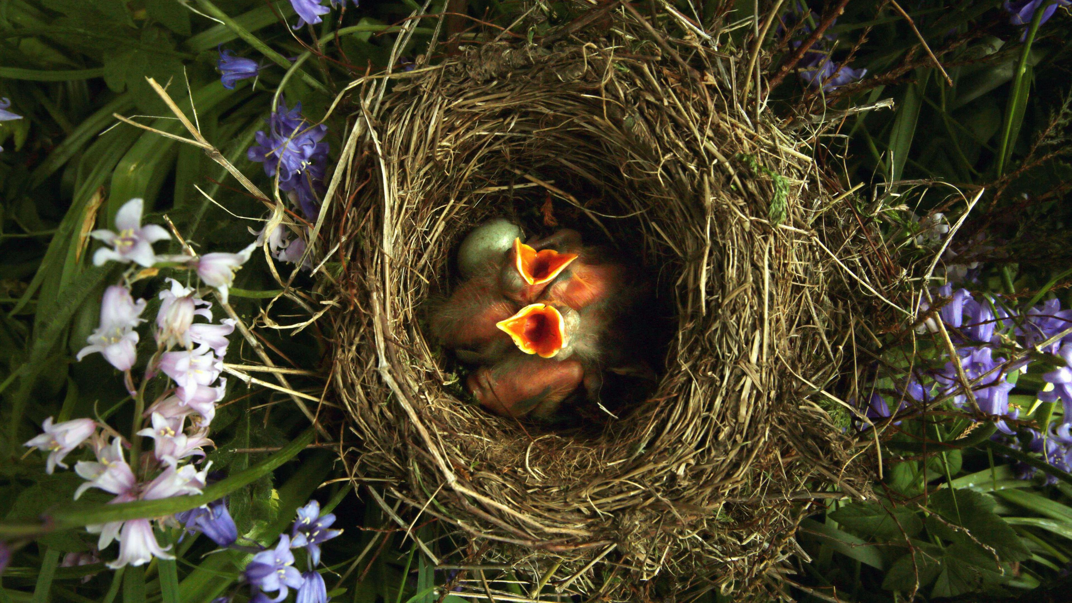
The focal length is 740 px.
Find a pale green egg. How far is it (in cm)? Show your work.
Pixel: (487, 246)
Edges: (458, 268), (514, 223)
Size in pixels = sqrt((514 - 458)^2 + (268 - 223)^2) = 72 px
Actual size: about 2.0 cm
Depth = focal length * actual size / size in pixels = 740 * 2.0 / 72 = 20.6 cm
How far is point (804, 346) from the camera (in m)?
0.178
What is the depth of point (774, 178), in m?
0.166
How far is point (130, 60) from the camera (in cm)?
16.7
